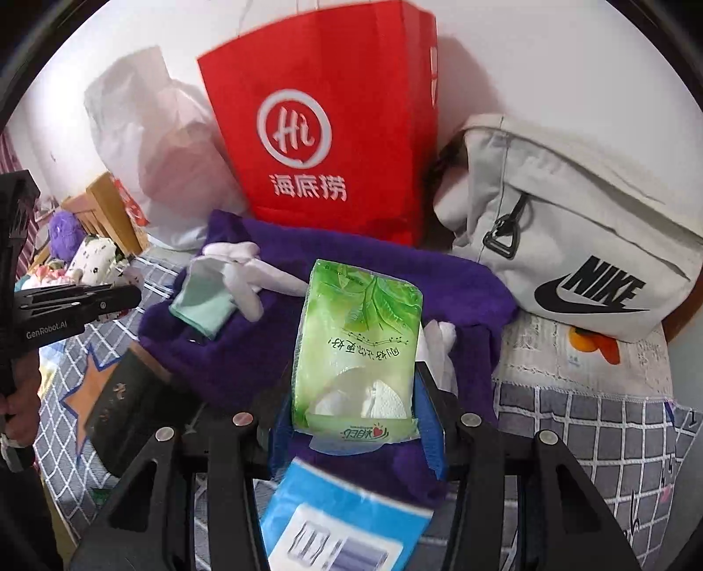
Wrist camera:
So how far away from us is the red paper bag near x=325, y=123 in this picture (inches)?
8 in
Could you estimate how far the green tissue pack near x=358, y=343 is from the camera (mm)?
105 mm
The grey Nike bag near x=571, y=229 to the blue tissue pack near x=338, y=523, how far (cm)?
27 cm
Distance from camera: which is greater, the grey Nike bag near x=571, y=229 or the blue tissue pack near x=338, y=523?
the grey Nike bag
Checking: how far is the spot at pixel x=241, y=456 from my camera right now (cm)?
6 cm
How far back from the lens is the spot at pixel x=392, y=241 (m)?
0.28 m
